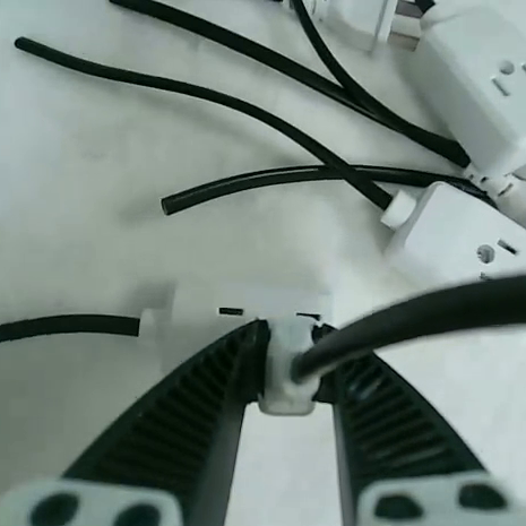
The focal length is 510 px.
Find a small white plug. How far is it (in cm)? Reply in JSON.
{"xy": [286, 380], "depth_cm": 11.8}
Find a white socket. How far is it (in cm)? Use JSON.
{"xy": [239, 309], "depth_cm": 14.5}
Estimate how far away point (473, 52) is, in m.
0.152
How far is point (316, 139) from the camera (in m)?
0.171
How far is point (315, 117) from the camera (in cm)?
17.2
